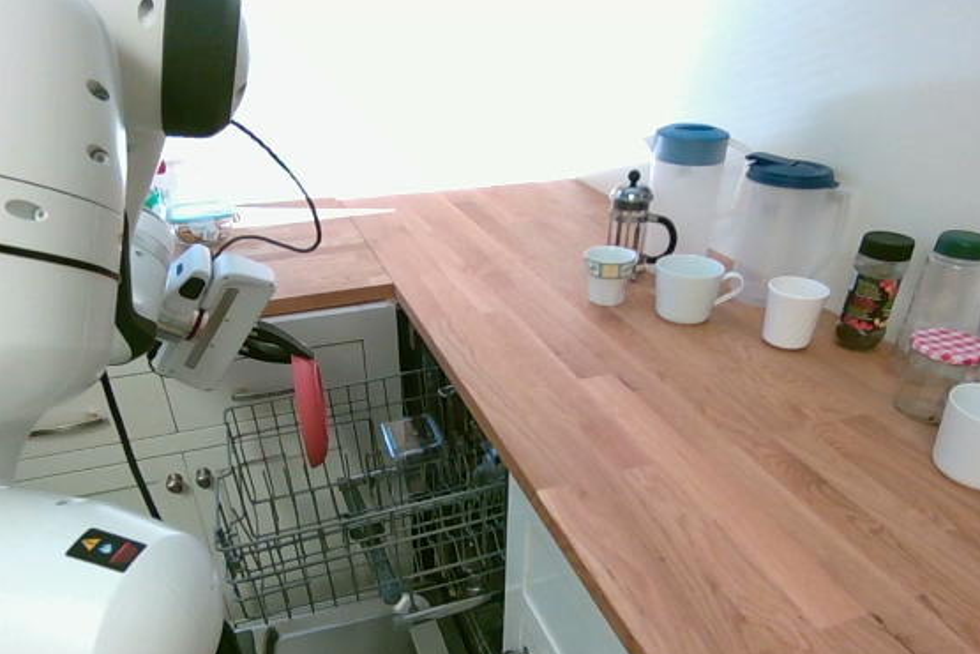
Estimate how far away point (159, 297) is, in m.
0.734
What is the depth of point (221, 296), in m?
0.861
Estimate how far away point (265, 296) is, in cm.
87.8
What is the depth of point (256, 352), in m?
0.945
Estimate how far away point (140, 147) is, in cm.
55.5
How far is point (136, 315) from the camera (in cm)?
68.9
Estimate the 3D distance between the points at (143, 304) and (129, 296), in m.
0.049
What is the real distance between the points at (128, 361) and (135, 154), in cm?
24.7
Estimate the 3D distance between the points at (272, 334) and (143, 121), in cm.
42.4
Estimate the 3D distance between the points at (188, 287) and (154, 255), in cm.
9.1
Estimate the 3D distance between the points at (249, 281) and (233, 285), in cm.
2.0
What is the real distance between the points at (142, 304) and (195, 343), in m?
0.200
